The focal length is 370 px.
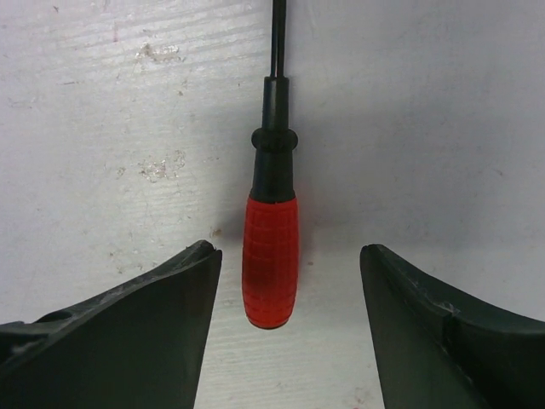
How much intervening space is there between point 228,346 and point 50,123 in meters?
0.126

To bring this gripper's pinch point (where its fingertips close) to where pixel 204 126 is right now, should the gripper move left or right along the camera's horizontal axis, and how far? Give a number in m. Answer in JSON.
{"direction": "left", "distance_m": 0.032}

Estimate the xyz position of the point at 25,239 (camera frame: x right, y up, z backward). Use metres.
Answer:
(-0.108, -0.015, -0.168)

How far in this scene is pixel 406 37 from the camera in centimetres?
12.1

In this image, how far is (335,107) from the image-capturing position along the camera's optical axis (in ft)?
0.435

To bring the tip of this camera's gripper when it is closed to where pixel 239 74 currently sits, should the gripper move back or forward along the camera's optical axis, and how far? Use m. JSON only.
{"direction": "back", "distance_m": 0.019}

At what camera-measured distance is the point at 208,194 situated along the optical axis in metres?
0.151

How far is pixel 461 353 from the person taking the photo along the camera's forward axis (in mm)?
61

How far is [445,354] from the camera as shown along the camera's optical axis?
0.068 metres

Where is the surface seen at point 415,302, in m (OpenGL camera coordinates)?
(0.034, -0.023, -0.085)

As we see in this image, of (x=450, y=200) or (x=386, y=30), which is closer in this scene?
(x=386, y=30)

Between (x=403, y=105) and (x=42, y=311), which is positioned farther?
(x=42, y=311)

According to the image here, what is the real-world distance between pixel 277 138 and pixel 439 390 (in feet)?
0.298

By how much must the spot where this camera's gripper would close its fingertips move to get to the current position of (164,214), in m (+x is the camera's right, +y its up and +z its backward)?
(-0.051, 0.014, -0.008)

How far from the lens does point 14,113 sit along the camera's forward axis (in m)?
0.144

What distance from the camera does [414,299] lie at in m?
0.086

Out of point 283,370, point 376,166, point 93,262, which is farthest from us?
point 283,370

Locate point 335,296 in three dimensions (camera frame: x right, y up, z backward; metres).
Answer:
(0.029, -0.042, -0.169)

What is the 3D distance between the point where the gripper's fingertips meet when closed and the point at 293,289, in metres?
0.016

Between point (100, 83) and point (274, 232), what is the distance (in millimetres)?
82

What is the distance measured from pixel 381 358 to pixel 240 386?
10.8 centimetres

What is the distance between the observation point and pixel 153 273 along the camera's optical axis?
0.109 meters

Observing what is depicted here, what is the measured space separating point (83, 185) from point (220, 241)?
0.060 m

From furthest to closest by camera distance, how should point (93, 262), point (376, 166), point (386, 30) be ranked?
point (93, 262), point (376, 166), point (386, 30)

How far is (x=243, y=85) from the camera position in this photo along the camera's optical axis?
132 mm

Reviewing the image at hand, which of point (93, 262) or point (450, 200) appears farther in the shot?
point (93, 262)

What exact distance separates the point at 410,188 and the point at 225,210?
0.076 metres
